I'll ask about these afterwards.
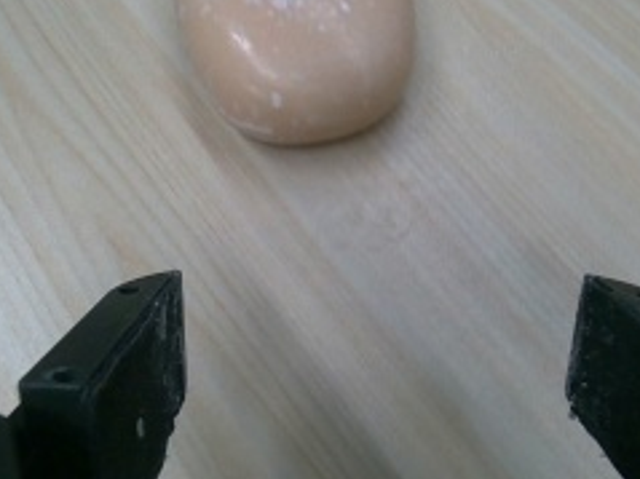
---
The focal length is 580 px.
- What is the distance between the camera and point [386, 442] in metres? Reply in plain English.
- The range from the camera to point [386, 442] is 0.130 metres.
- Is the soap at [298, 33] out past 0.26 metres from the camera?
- no
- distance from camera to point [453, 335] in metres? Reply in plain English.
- Along the camera's viewing axis, point [453, 335] is 0.138 metres out.
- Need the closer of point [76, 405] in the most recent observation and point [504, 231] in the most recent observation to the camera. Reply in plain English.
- Depth-wise, of point [76, 405] in the most recent observation and point [504, 231] in the most recent observation, the nearer is point [76, 405] in the most recent observation.
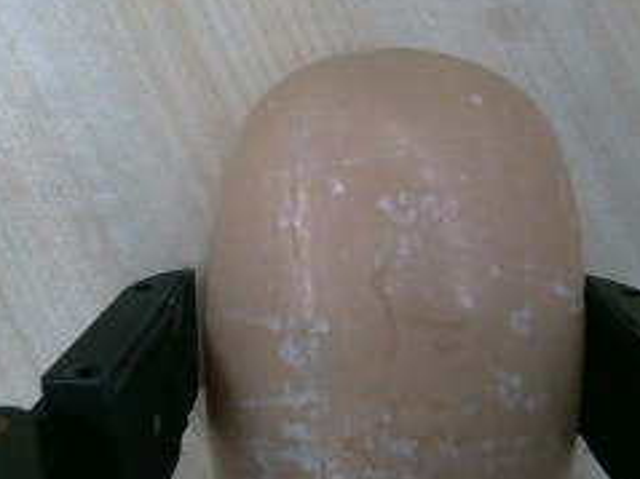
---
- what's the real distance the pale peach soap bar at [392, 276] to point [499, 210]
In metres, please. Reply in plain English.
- Taking depth into account, the pale peach soap bar at [392, 276] and point [499, 210] are 0.016 metres apart.
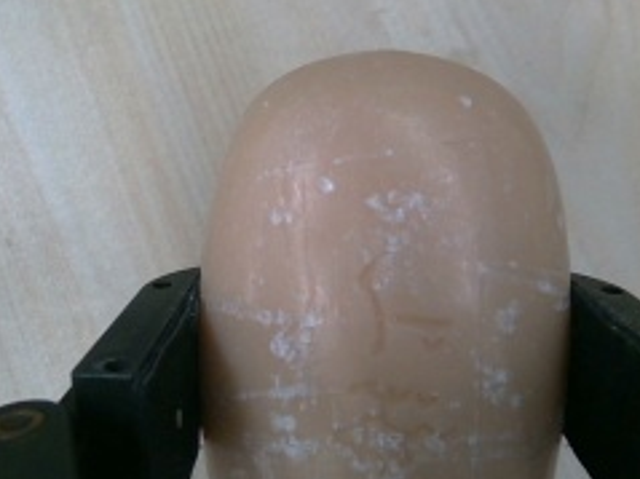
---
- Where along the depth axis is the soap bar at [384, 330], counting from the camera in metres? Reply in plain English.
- Measured from the camera, the soap bar at [384, 330] is 0.072 metres away.
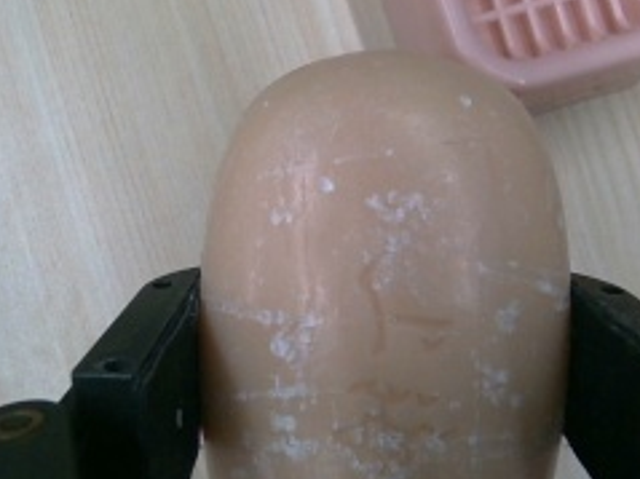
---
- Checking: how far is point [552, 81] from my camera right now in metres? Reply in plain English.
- Point [552, 81] appears at a camera distance of 0.150 metres.
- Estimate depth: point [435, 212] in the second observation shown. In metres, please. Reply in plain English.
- The range from the camera to point [435, 212] in the second observation shown is 0.070 metres.
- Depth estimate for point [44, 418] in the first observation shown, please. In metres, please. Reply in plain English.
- Looking through the camera, point [44, 418] in the first observation shown is about 0.063 metres away.
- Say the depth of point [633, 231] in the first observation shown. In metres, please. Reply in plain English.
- The z-distance from the camera to point [633, 231] in the first observation shown is 0.148 metres.
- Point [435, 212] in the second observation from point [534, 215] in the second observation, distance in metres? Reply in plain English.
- The distance from point [435, 212] in the second observation to point [534, 215] in the second observation is 0.014 metres.
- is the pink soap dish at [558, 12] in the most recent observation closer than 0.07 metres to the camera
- no
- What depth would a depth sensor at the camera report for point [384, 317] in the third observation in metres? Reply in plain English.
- Measured from the camera, point [384, 317] in the third observation is 0.072 metres away.
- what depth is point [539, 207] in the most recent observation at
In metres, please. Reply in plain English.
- The z-distance from the camera to point [539, 207] in the most recent observation is 0.080 metres.
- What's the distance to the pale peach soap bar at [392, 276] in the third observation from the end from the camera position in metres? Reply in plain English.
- The distance between the camera and the pale peach soap bar at [392, 276] in the third observation from the end comes out to 0.069 metres.
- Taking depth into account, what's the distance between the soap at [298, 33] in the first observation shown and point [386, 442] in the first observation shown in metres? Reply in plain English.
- In the real scene, the soap at [298, 33] in the first observation shown and point [386, 442] in the first observation shown are separated by 0.095 metres, point to point.
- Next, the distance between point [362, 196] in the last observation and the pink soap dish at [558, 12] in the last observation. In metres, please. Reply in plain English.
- A straight line from point [362, 196] in the last observation to the pink soap dish at [558, 12] in the last observation would be 0.121 metres long.
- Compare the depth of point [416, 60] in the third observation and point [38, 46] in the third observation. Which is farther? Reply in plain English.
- Looking at point [416, 60] in the third observation and point [38, 46] in the third observation, the one further back is point [38, 46] in the third observation.
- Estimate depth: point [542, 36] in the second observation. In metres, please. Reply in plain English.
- From the lens, point [542, 36] in the second observation is about 0.105 metres away.
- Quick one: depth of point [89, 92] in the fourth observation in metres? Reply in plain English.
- Point [89, 92] in the fourth observation has a depth from the camera of 0.170 metres.
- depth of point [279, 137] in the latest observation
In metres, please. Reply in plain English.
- Seen from the camera, point [279, 137] in the latest observation lies at a depth of 0.078 metres.
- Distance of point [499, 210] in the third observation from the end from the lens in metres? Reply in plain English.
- Point [499, 210] in the third observation from the end lies at roughly 0.072 metres from the camera.
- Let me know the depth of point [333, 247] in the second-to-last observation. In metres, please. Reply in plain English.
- Looking through the camera, point [333, 247] in the second-to-last observation is about 0.073 metres away.
